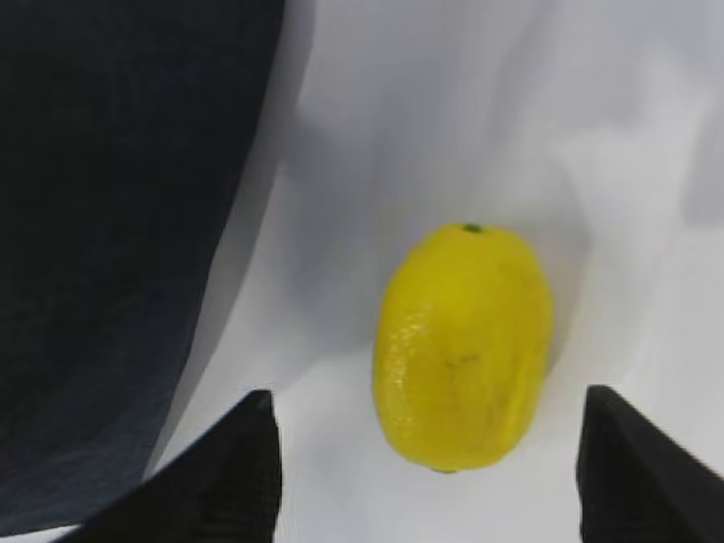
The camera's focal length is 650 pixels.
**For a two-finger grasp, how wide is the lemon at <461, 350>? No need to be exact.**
about 5 centimetres

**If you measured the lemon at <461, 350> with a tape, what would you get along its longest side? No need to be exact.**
about 7 centimetres

